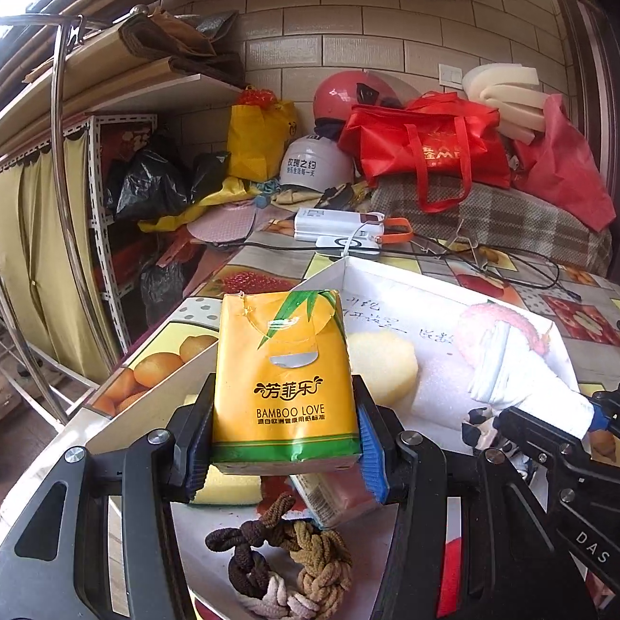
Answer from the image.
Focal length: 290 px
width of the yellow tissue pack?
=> 48 millimeters
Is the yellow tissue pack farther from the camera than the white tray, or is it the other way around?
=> the white tray
